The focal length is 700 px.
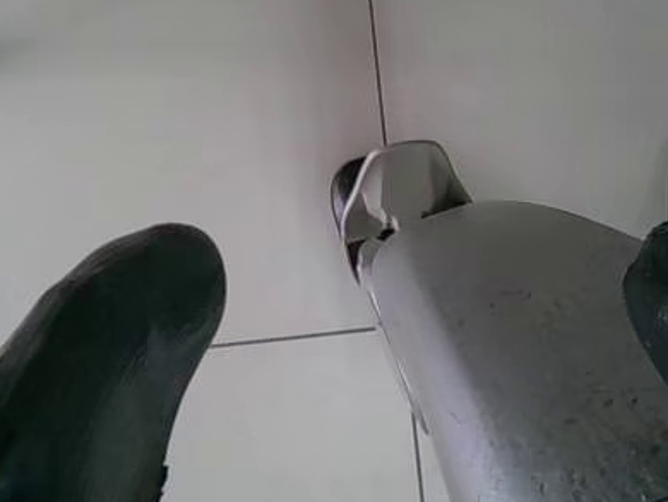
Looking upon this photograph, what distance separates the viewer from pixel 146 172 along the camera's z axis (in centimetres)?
60.9

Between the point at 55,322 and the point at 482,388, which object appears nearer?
the point at 55,322

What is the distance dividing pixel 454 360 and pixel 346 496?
586 mm

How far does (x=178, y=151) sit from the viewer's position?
0.606 meters

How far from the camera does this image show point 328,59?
58.7 centimetres

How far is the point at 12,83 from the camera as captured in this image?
59.2 cm

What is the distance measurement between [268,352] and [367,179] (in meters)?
0.369

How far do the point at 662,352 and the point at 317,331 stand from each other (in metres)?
0.549

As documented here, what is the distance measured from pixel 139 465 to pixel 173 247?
28mm

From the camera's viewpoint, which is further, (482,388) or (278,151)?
(278,151)

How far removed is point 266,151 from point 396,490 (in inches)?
13.74

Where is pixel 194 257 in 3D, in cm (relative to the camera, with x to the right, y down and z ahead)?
(-1.9, 0.1, 9.5)

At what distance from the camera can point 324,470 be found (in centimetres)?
67.9

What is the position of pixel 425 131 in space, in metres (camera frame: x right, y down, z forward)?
(0.080, -0.103, 0.594)

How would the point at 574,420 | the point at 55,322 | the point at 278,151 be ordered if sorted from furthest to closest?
the point at 278,151
the point at 574,420
the point at 55,322

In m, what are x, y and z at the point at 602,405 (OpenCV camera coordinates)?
(0.043, 0.025, 0.110)

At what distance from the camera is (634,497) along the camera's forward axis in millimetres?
95

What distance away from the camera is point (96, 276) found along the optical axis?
0.079 metres

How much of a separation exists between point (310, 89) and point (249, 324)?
21.6 centimetres

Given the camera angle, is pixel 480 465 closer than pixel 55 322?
No

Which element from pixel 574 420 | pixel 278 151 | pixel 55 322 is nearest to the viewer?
pixel 55 322

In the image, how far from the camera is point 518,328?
13.7 cm

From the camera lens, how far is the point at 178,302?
0.285 feet
